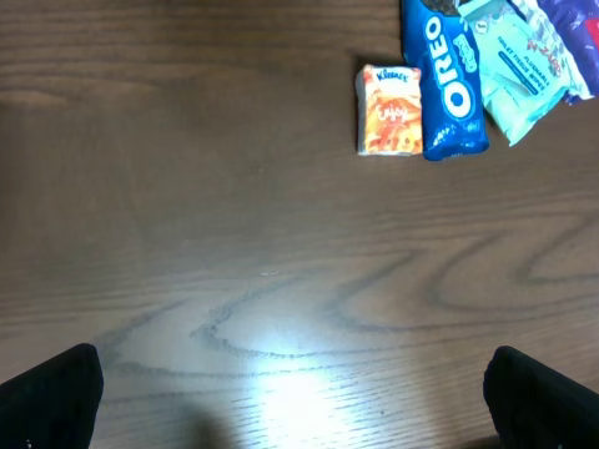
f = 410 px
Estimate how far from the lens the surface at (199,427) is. 35.6 centimeters.
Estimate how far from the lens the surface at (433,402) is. 38.9 centimeters.
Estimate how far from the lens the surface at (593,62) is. 34.0 centimeters.
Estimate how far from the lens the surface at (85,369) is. 8.9 centimeters.
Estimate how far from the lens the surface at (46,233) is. 33.0 centimeters.
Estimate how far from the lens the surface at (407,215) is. 37.7 centimeters.
